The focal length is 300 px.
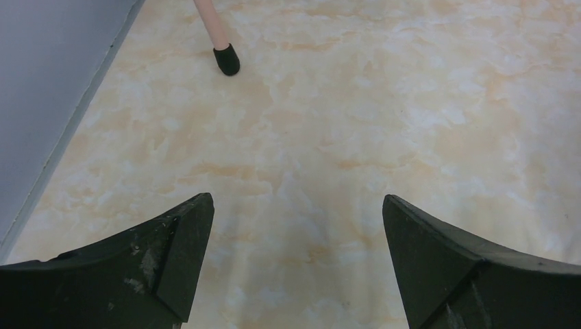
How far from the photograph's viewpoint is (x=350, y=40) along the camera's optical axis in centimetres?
29.2

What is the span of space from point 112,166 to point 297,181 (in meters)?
0.157

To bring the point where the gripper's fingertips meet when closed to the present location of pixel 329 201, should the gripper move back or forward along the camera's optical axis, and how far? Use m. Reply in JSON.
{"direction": "forward", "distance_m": 0.071}

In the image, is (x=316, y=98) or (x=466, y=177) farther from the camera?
(x=316, y=98)

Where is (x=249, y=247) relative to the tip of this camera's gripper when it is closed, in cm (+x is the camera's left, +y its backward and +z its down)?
(3.3, -6.0, 3.9)

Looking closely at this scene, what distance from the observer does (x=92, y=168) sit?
24.6 cm

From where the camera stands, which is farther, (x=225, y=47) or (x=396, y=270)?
(x=225, y=47)

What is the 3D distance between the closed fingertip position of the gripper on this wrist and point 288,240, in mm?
70

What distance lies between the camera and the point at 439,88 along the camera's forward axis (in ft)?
0.851

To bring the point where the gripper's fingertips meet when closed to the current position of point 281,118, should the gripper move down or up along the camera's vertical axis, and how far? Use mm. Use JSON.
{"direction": "up", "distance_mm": 59}

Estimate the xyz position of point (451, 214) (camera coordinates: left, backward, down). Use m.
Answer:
(-0.112, -0.211, 0.036)

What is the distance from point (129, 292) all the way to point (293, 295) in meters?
0.135

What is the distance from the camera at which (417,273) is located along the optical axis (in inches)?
4.16

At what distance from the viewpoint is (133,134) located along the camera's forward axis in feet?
0.850

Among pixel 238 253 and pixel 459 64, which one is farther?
pixel 459 64

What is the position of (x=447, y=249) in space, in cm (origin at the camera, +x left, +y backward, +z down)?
(-4.4, -8.4, 2.4)

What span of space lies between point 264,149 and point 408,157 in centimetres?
11.5

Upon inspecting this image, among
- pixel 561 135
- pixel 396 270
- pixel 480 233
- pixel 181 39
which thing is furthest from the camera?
pixel 181 39

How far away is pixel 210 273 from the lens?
0.203 metres

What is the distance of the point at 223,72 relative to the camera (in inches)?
11.16

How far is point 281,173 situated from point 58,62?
26.8 cm

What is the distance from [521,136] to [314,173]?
16.9 cm

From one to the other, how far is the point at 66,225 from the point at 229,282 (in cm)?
13.8

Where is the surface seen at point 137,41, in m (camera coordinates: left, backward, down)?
(0.168, -0.311, -0.131)

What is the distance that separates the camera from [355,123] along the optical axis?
0.816 feet

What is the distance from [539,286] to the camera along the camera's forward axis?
2.09 inches

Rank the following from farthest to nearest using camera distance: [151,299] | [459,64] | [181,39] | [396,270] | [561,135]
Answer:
[181,39], [459,64], [561,135], [396,270], [151,299]
